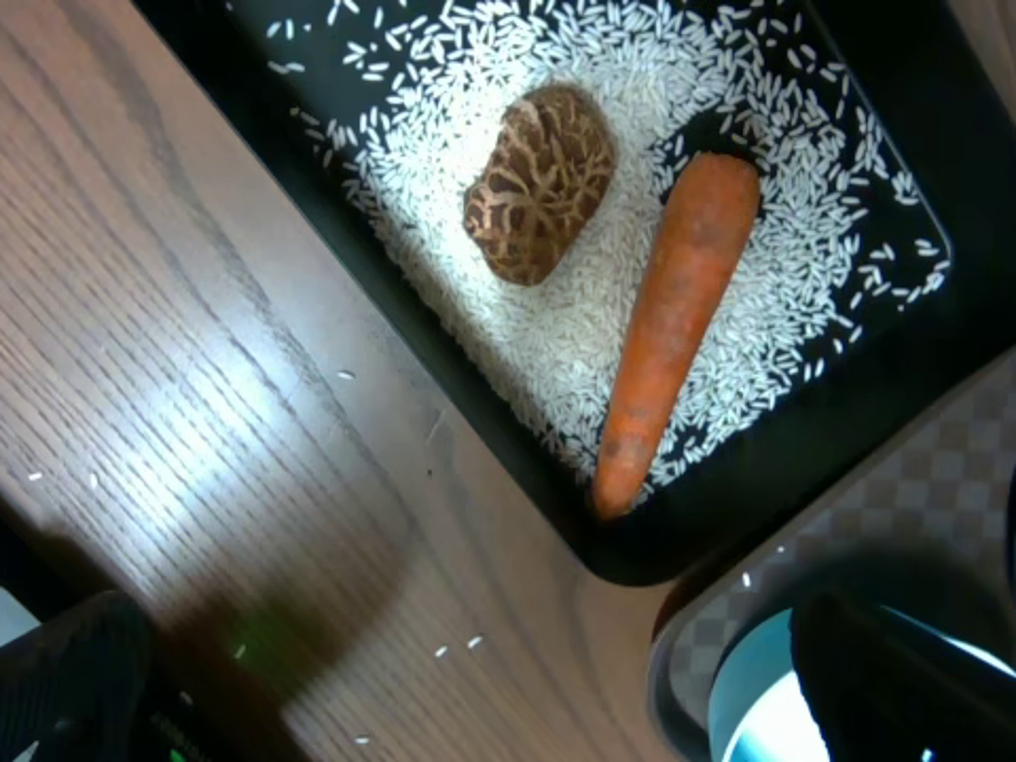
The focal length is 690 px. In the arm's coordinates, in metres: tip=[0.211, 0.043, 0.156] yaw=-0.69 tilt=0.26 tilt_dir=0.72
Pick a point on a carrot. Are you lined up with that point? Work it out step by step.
Carrot: at (712, 202)
Where the gripper would land: (449, 393)
Error right in the picture ≈ 0.081 m
Error up in the picture ≈ 0.065 m
Picture right, in the arm's axes = (cos(yaw), sin(yaw)) = (cos(-0.69), sin(-0.69)) = (0.771, -0.637)
Picture up, in the arm's axes = (-sin(yaw), cos(yaw)) = (0.637, 0.771)
Move = error right × picture right + error up × picture up = 0.081 × (0.771, -0.637) + 0.065 × (0.637, 0.771) = (0.104, -0.001) m
New position = tip + move = (0.211, 0.043) + (0.104, -0.001) = (0.315, 0.042) m
Distance to move = √(0.104² + (-0.001)²) = 0.104 m
Lined up (within 0.02 m)? 0.104 ≥ 0.02, so no
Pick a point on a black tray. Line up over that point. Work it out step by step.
Black tray: at (708, 517)
Where the gripper would land: (449, 393)
Error right in the picture ≈ 0.094 m
Error up in the picture ≈ -0.045 m
Picture right, in the arm's axes = (cos(yaw), sin(yaw)) = (cos(-0.69), sin(-0.69)) = (0.771, -0.637)
Picture up, in the arm's axes = (-sin(yaw), cos(yaw)) = (0.637, 0.771)
Move = error right × picture right + error up × picture up = 0.094 × (0.771, -0.637) + (-0.045) × (0.637, 0.771) = (0.044, -0.095) m
New position = tip + move = (0.211, 0.043) + (0.044, -0.095) = (0.255, -0.052) m
Distance to move = √(0.044² + (-0.095)²) = 0.105 m
Lined up before the move (within 0.02 m)? 0.105 ≥ 0.02, so no
